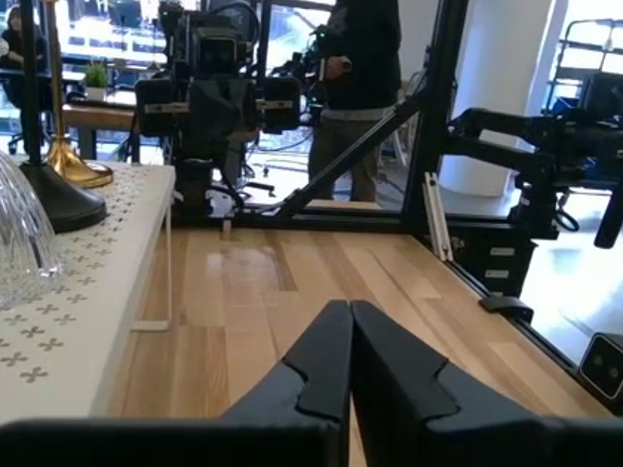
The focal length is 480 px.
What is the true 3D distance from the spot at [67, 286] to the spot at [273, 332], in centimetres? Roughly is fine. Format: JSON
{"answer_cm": 30}
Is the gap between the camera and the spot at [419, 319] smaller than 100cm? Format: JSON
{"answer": true}
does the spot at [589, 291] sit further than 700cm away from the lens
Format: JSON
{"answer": false}
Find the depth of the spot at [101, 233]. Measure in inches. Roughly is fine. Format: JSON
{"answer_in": 10}
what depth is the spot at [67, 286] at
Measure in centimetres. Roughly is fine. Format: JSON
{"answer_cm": 20}
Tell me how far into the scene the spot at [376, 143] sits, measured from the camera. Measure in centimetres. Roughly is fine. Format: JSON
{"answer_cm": 76}
